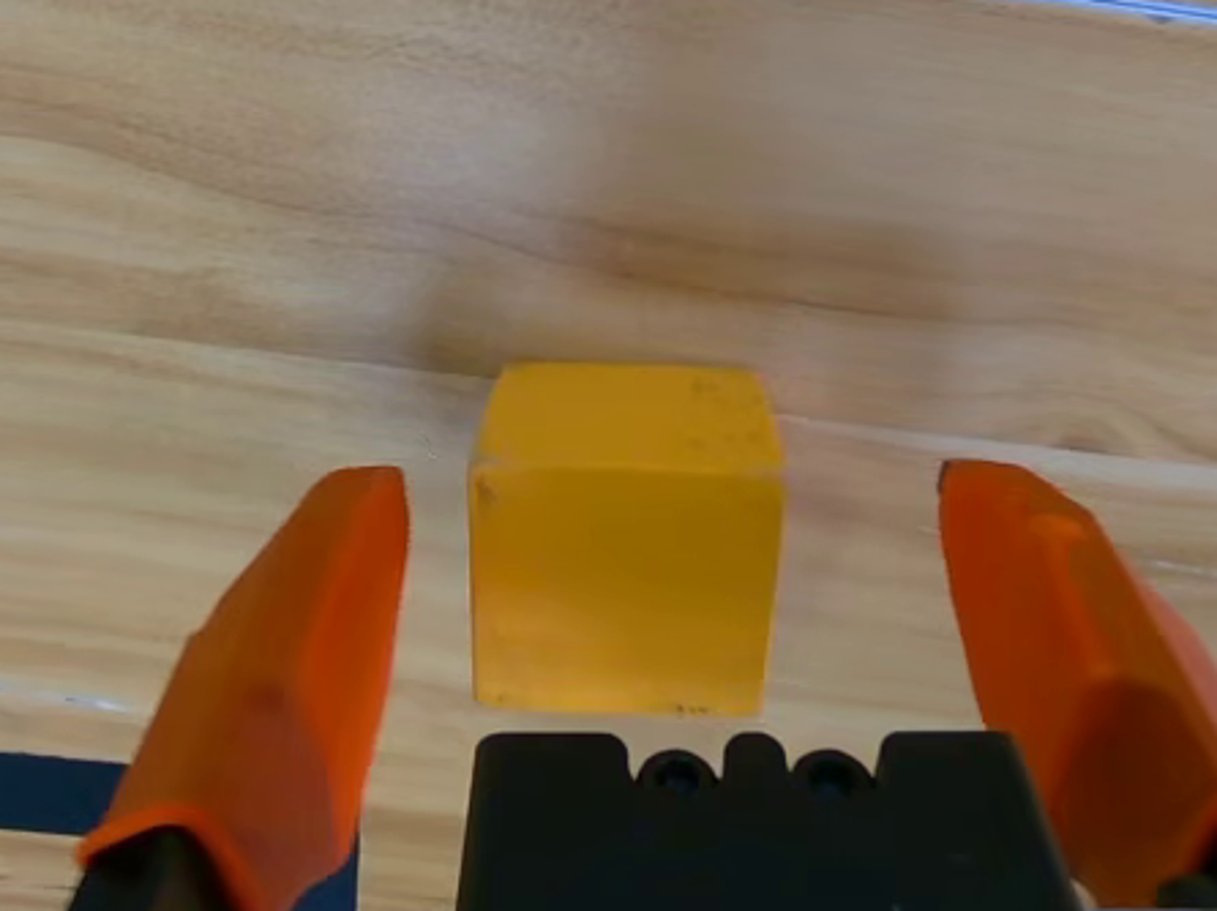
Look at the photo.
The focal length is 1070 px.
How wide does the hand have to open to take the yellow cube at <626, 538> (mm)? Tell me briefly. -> The width across the yellow cube at <626, 538> works out to 38 mm.
